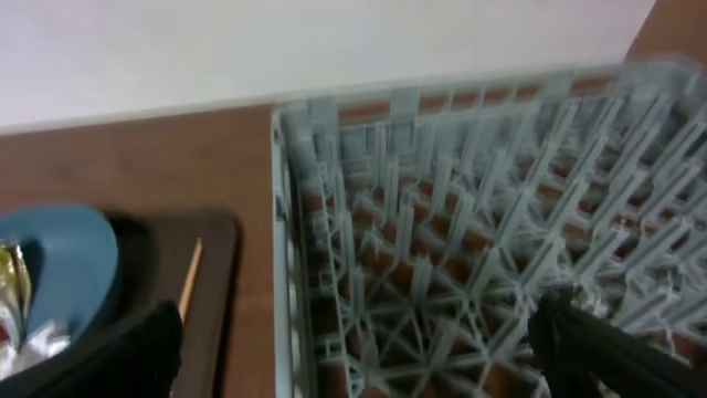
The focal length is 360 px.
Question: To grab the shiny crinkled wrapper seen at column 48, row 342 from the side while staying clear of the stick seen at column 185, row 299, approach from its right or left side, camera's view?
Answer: left

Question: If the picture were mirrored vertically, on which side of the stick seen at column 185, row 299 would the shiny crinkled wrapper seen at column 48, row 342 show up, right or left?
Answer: left

